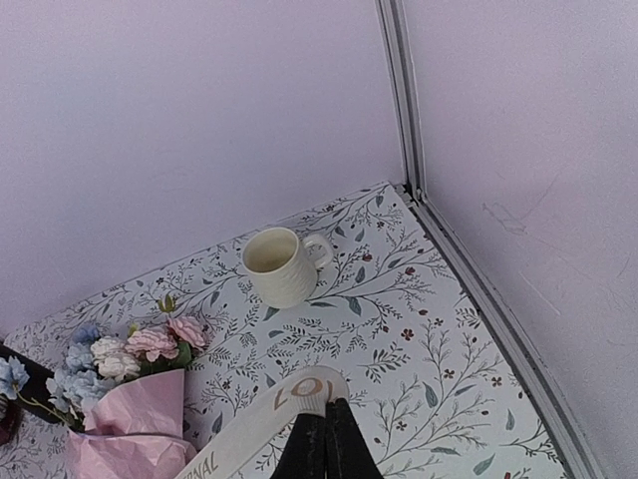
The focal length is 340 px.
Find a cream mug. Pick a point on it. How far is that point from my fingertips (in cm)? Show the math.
Where the fingertips would meet: pixel (325, 410), depth ≈ 9.3 cm
Cream mug: pixel (282, 271), depth ≈ 45.6 cm
Ahead = object depth - fingertip depth = 45.6 - 9.3 = 36.3 cm
Right of the fingertips ≈ -5.3 cm
Down from the fingertips ≈ -0.5 cm
Distance = sqrt(ahead^2 + right^2 + down^2) = sqrt(36.3^2 + (-5.3)^2 + (-0.5)^2) = 36.7 cm
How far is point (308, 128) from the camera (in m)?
0.545
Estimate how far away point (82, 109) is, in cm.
41.2
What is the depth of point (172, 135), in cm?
49.0
